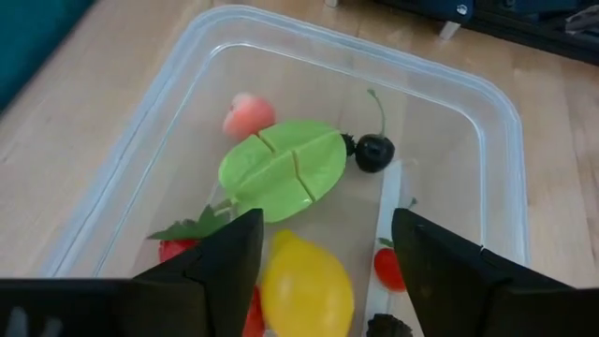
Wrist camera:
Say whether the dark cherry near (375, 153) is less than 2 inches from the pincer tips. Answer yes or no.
No
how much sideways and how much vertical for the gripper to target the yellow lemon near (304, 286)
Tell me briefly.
Adjust 0.4 inches left and 1.5 inches down.
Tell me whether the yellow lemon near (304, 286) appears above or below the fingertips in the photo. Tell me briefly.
In the photo, the yellow lemon near (304, 286) is below the fingertips.
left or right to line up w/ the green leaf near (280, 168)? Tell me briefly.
For the green leaf near (280, 168), it's left.
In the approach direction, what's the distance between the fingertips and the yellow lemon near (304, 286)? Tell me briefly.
Approximately 0.5 inches.
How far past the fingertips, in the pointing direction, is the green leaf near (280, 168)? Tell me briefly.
The green leaf near (280, 168) is 1.7 inches ahead.
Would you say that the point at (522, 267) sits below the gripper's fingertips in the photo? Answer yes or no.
Yes.
